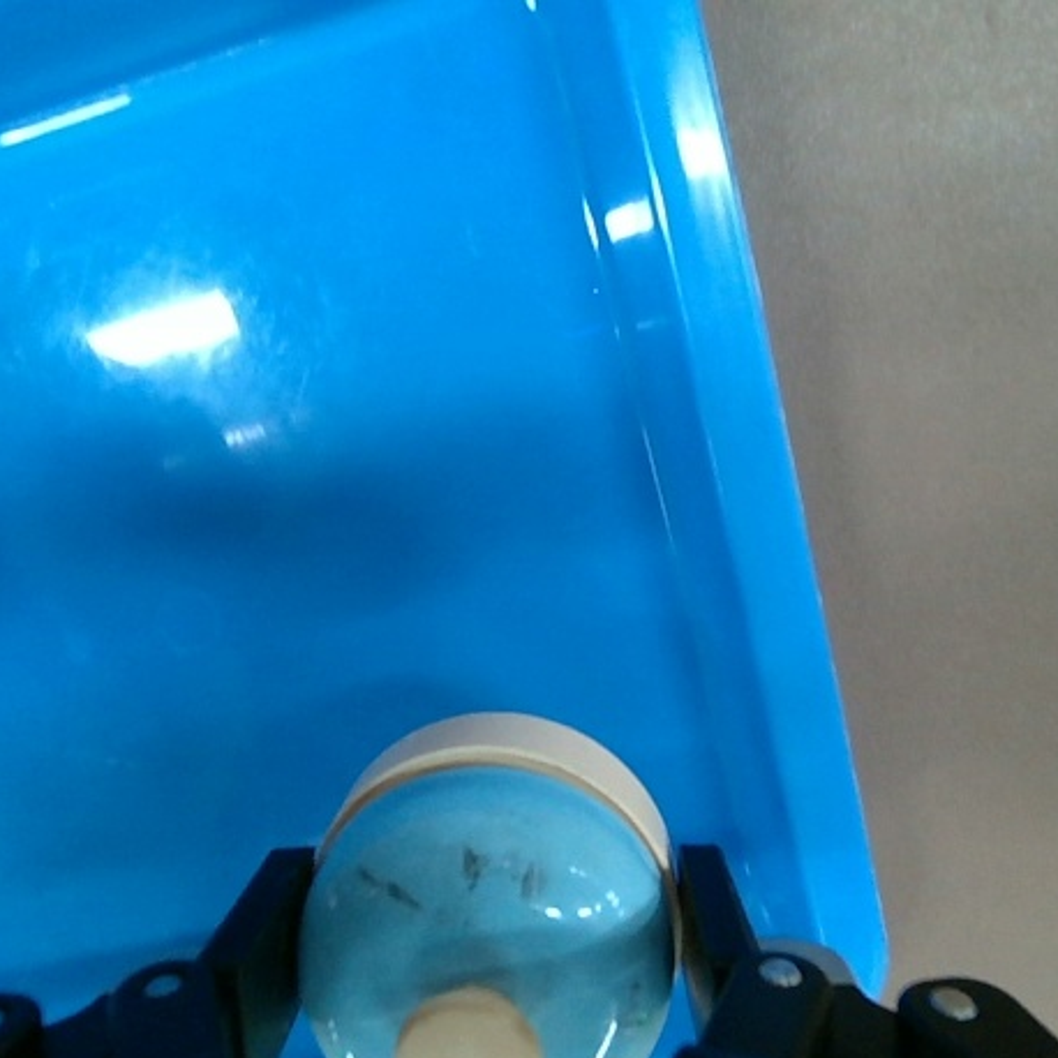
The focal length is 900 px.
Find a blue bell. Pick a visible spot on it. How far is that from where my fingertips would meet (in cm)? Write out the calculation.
Where the fingertips would meet: pixel (493, 883), depth: about 16.4 cm
Blue bell: pixel (490, 913), depth: about 12.3 cm
Forward = object depth - fingertip depth = 12.3 - 16.4 = -4.1 cm
Right of the fingertips: about 0.2 cm
Down from the fingertips: about -1.1 cm
Straight-line distance = sqrt(forward^2 + right^2 + down^2) = sqrt((-4.1)^2 + 0.2^2 + (-1.1)^2) = 4.2 cm
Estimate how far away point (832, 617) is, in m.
0.201
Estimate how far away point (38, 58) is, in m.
0.167
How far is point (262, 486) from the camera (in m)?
0.199
